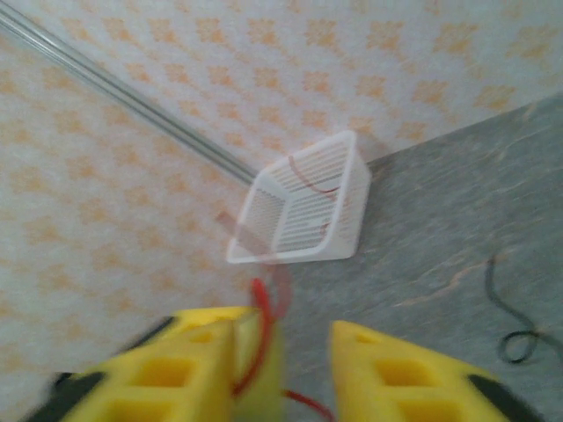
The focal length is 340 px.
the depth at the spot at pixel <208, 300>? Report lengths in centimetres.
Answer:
79.6 centimetres
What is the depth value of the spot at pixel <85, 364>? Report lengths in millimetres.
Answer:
625 millimetres
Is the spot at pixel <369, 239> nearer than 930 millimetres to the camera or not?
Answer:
yes
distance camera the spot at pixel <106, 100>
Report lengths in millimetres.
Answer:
742 millimetres
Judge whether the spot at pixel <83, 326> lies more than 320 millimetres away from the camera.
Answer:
yes
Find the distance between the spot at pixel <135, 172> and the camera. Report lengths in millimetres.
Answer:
751 millimetres
